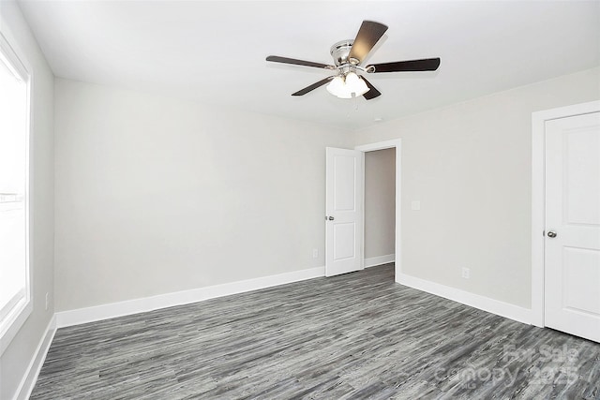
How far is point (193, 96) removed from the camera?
3340 millimetres

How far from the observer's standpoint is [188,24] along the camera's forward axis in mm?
1922

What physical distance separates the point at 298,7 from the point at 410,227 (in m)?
3.27

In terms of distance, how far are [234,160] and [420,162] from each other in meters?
2.52

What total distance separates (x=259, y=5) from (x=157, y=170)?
7.40 feet

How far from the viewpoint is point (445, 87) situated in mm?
3010

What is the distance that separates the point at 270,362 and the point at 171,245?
1.85m

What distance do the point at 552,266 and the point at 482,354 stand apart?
1.22 metres

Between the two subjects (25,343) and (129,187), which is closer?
(25,343)

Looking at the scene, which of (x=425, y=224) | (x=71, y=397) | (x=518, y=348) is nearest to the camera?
(x=71, y=397)

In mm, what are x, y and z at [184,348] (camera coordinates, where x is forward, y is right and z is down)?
(2473, -985, 1268)

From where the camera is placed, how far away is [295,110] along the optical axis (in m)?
3.85

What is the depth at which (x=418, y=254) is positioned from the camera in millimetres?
4035

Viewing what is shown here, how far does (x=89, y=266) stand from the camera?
296 centimetres

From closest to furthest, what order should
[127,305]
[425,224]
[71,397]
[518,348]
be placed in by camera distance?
[71,397] → [518,348] → [127,305] → [425,224]

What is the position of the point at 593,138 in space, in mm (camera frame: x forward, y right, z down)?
(2551, 2579, -543)

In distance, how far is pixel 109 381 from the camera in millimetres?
2035

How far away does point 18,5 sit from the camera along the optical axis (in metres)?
1.72

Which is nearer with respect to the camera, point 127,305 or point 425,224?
point 127,305

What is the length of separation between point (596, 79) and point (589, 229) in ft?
4.32

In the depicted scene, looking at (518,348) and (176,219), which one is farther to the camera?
(176,219)

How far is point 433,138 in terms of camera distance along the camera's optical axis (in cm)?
381

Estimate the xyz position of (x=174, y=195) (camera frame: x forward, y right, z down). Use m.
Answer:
(3.41, -1.47, -0.05)
